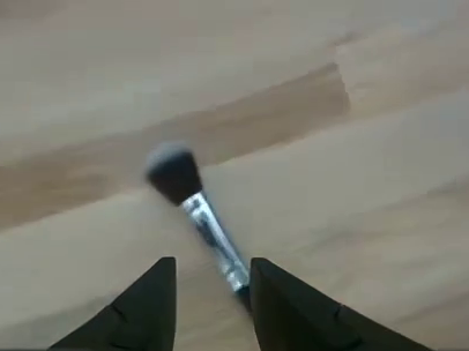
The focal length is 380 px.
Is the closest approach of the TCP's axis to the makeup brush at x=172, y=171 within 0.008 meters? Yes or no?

No.

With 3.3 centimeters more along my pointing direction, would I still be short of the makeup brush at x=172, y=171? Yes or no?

Yes.

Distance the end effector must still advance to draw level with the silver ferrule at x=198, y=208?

0.069 meters.

